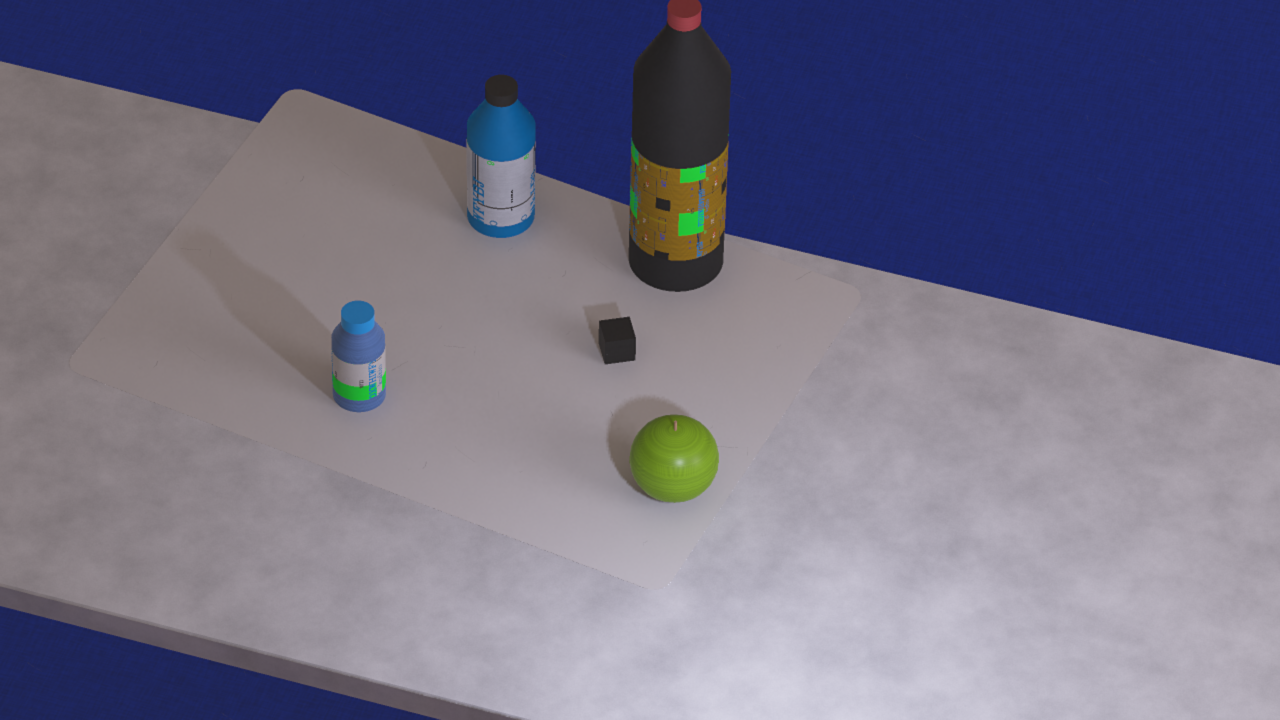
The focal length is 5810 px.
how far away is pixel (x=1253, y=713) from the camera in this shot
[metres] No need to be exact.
Its depth is about 5.0m.
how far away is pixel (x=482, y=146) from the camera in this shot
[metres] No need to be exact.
Its depth is about 5.3m.
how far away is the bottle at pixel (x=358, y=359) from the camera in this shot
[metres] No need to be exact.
Its depth is about 5.2m.
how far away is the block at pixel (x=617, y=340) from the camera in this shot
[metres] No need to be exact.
Its depth is about 5.2m.
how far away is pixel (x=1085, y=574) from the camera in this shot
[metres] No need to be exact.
Its depth is about 5.1m.
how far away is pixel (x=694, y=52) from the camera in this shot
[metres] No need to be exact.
Its depth is about 5.2m.
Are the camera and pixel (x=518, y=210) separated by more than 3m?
Yes.
